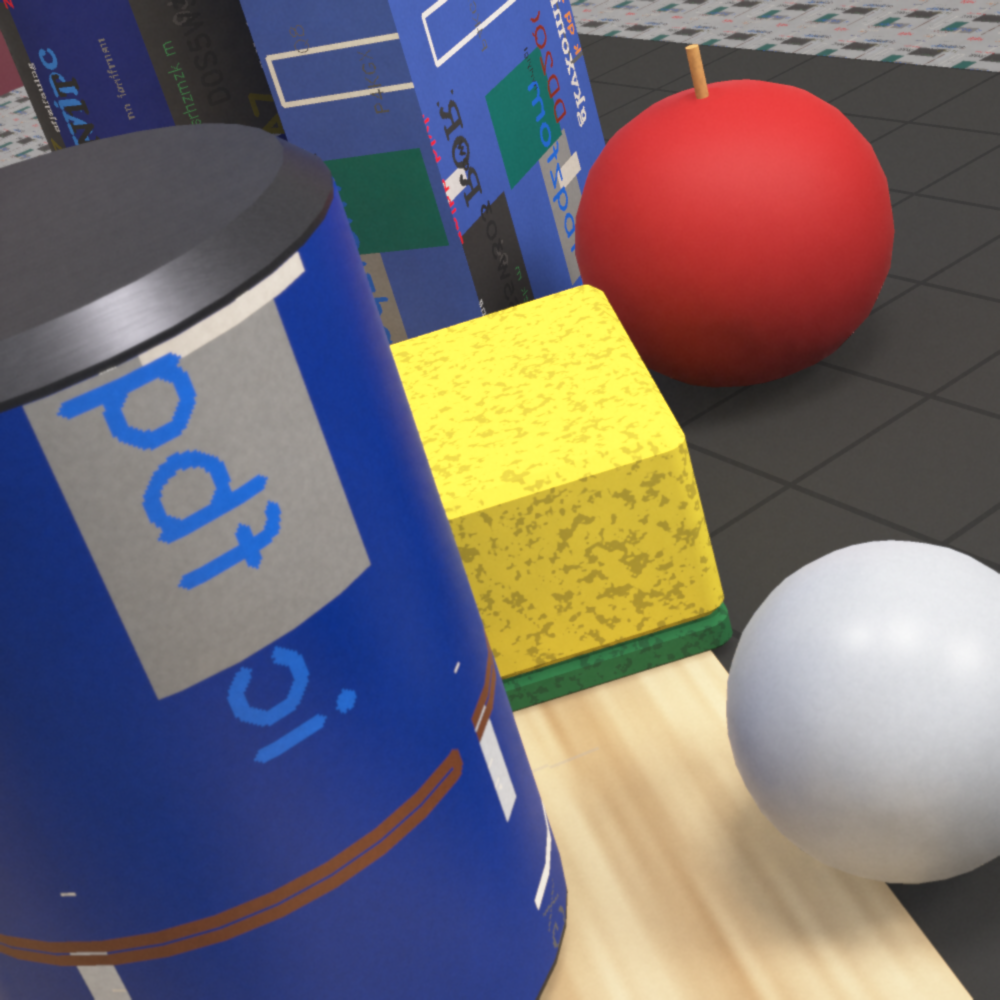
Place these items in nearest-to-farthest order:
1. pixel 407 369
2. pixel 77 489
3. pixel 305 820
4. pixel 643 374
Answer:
pixel 77 489 < pixel 305 820 < pixel 643 374 < pixel 407 369

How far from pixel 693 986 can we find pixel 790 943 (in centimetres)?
1.4

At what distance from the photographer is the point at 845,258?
1.031 ft

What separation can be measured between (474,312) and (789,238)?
0.077m

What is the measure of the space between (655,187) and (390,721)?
6.46 inches

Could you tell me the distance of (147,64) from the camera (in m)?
0.377

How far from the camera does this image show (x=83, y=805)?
167 millimetres

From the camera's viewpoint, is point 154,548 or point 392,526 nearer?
point 154,548

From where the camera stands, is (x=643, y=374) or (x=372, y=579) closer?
(x=372, y=579)

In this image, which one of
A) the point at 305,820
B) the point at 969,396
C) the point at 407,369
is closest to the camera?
the point at 305,820

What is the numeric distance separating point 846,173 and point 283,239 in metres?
0.179

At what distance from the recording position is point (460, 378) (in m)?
0.286

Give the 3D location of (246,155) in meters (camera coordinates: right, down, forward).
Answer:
(-0.027, -0.037, 0.179)

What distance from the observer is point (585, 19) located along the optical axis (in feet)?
11.879

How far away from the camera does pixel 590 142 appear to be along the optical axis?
1.340ft

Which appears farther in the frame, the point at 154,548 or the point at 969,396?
the point at 969,396

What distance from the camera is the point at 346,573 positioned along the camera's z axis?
0.171m

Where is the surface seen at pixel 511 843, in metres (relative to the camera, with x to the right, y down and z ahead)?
(0.001, 0.042, 0.201)

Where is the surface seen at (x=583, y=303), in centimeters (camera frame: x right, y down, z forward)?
(1.5, -3.6, 30.0)

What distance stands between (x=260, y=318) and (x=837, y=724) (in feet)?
0.271

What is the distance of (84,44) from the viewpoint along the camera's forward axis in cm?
37.6

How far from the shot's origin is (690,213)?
310 mm
